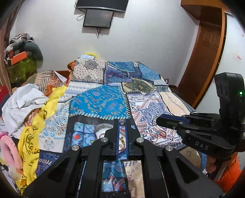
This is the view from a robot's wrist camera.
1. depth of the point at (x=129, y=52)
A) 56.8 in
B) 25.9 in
A
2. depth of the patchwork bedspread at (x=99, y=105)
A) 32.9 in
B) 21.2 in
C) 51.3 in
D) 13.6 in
D
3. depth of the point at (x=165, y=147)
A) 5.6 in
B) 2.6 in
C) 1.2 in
B
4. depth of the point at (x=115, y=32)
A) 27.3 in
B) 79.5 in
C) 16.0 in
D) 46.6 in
D
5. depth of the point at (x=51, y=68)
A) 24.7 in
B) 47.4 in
B
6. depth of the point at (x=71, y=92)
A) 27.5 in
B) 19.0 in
B
